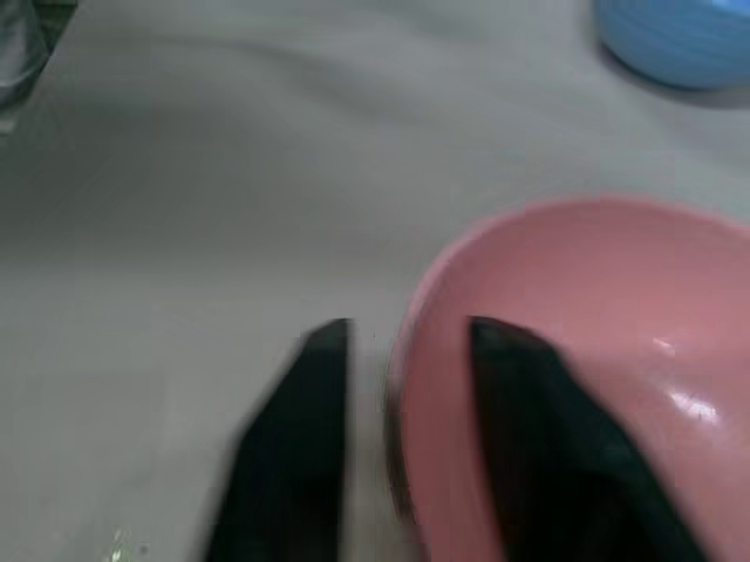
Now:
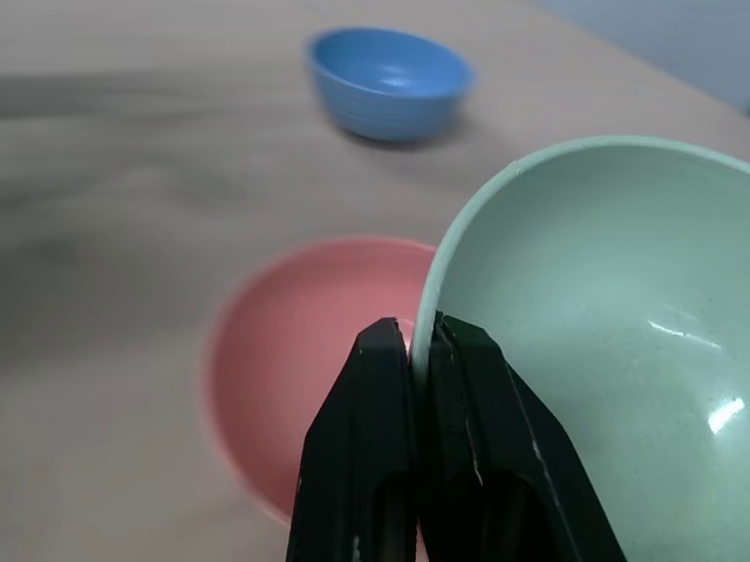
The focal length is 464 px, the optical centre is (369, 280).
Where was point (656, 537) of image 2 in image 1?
out of view
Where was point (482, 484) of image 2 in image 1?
on the gripper
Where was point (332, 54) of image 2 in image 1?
out of view
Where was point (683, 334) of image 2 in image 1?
out of view
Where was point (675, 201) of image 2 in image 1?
out of view
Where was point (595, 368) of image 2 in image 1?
out of view
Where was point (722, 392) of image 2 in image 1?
out of view
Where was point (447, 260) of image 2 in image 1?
moved
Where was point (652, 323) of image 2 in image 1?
out of view
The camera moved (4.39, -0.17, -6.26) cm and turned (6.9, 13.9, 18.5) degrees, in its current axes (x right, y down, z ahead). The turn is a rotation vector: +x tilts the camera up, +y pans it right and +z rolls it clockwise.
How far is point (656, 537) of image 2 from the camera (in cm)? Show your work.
Same point in image 1: out of view, so can't triangulate
Estimated depth ≈ 12.1 cm
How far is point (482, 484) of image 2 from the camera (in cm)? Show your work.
Same point in image 1: it moves with the camera, so can't triangulate
Estimated depth ≈ 6.0 cm
